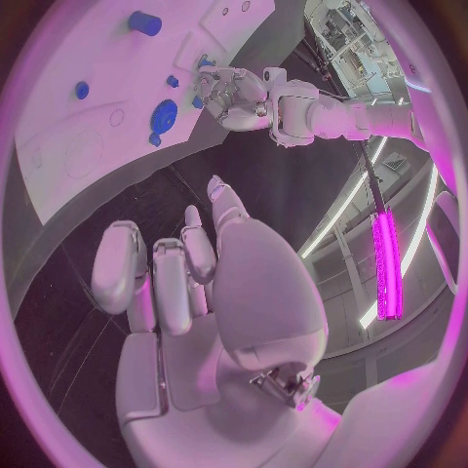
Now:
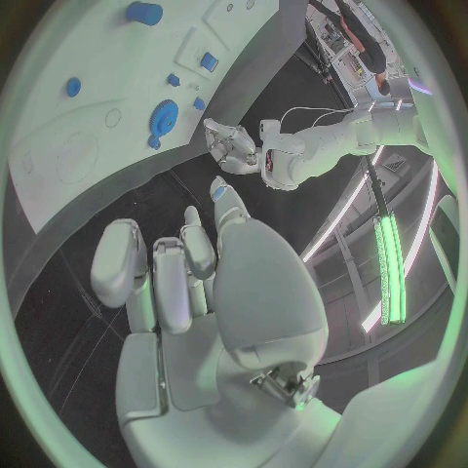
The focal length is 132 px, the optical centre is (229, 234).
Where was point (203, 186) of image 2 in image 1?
[202, 182]
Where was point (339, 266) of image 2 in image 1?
[338, 263]
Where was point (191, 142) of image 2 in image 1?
[190, 139]
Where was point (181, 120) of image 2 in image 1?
[181, 118]
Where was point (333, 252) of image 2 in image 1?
[333, 248]
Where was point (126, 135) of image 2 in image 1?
[128, 133]
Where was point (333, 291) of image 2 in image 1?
[332, 287]
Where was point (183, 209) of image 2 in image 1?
[183, 206]
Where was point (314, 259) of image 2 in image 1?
[313, 256]
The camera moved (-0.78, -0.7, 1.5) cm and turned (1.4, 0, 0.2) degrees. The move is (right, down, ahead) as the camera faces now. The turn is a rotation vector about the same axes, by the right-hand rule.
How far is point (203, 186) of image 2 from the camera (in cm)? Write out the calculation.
Match in image 1: (202, 182)
Lens distortion: too large to triangulate
Estimated depth ≈ 99.4 cm
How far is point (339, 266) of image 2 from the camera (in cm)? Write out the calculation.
Match in image 1: (338, 263)
Lens distortion: too large to triangulate
Estimated depth ≈ 218.3 cm
